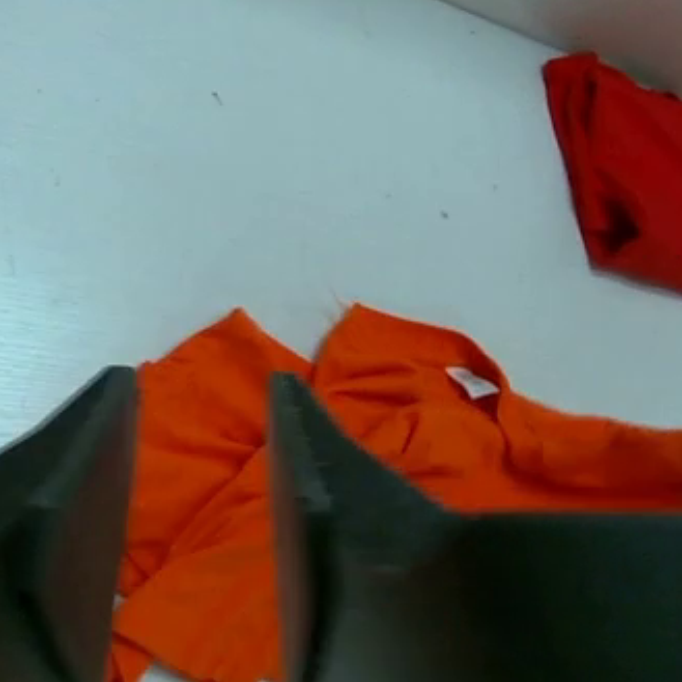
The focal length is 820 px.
Along the approach axis only, how far from the fingertips to the orange cloth @ (x=195, y=614)?
2.3 in
What lateral offset separates the orange cloth @ (x=195, y=614) from the gripper's fingertips?
left by 0.5 in
